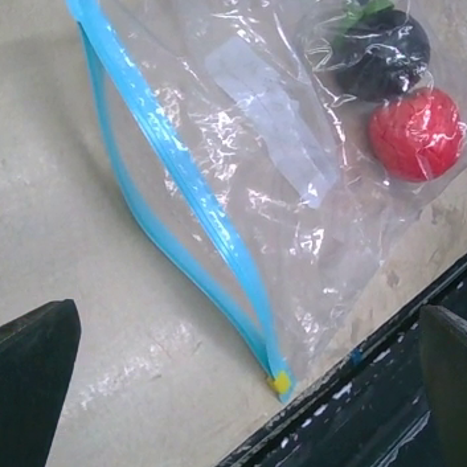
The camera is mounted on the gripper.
If you set aside whichever of the smooth red round fruit near (417, 131) and the teal zip strip is farther from the camera, is the teal zip strip what remains? Answer: Yes
Suppose the smooth red round fruit near (417, 131) and the teal zip strip trade spots. Would the smooth red round fruit near (417, 131) then be the one farther right in the image? Answer: No
If the photo were mistakenly rotated 180 degrees and then flipped top-to-bottom, which side of centre would the teal zip strip be on, left or right? Answer: Right
Say the smooth red round fruit near (417, 131) is blown rightward. Does it drift toward the edge or the middle of the image? Answer: The edge
